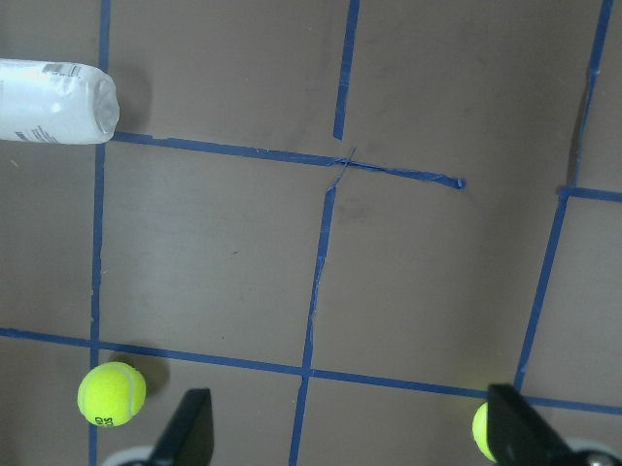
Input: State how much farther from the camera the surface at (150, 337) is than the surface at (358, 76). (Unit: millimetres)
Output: 69 mm
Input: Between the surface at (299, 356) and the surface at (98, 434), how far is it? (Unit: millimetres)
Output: 268 mm
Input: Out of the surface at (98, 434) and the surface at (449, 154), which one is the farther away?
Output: the surface at (98, 434)
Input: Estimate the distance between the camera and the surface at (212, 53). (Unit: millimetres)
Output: 448 mm
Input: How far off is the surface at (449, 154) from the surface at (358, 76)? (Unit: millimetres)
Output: 121 mm
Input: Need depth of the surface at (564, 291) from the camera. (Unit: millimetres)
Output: 482 mm
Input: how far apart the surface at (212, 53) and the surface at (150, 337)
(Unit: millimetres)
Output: 317 mm
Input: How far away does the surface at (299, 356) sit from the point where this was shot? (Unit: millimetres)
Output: 512 mm
